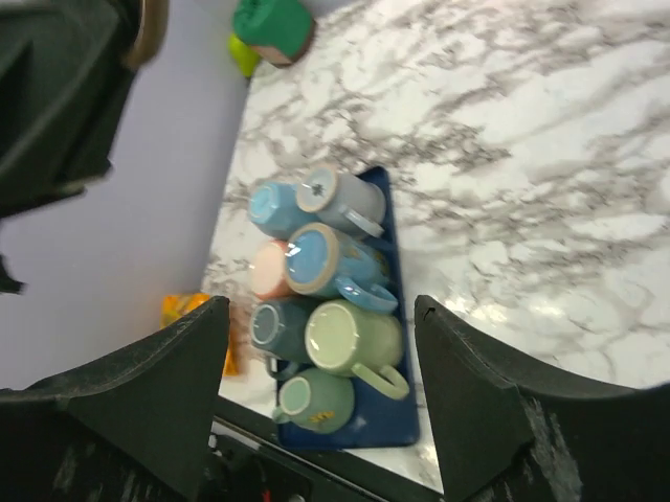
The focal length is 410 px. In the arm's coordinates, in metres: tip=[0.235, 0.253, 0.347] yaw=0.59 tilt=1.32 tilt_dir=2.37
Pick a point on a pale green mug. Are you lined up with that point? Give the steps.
Pale green mug: at (352, 340)
Spot straight below the gripper: (548, 370)
Offset right in the picture ≈ -0.166 m
Offset up in the picture ≈ 0.036 m
Picture right, in the arm's axes = (cos(yaw), sin(yaw)) = (cos(0.59), sin(0.59)) = (0.831, 0.556)
Picture up, in the arm's axes = (-sin(yaw), cos(yaw)) = (-0.556, 0.831)
Move = offset right × picture right + offset up × picture up = -0.166 × (0.831, 0.556) + 0.036 × (-0.556, 0.831) = (-0.158, -0.062) m
New position = tip + move = (0.235, 0.253) + (-0.158, -0.062) = (0.077, 0.191) m
Distance to move = √((-0.158)² + (-0.062)²) = 0.170 m
Lined up (within 0.02 m)? 0.170 ≥ 0.02, so no
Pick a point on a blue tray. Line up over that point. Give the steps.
Blue tray: at (382, 423)
Spot straight below the gripper: (548, 370)
Offset right in the picture ≈ -0.190 m
Offset up in the picture ≈ -0.048 m
Picture right, in the arm's axes = (cos(yaw), sin(yaw)) = (cos(0.59), sin(0.59)) = (0.831, 0.556)
Picture up, in the arm's axes = (-sin(yaw), cos(yaw)) = (-0.556, 0.831)
Move = offset right × picture right + offset up × picture up = -0.190 × (0.831, 0.556) + (-0.048) × (-0.556, 0.831) = (-0.131, -0.146) m
New position = tip + move = (0.235, 0.253) + (-0.131, -0.146) = (0.104, 0.107) m
Distance to move = √((-0.131)² + (-0.146)²) = 0.196 m
Already lined up (within 0.02 m)? 0.196 ≥ 0.02, so no
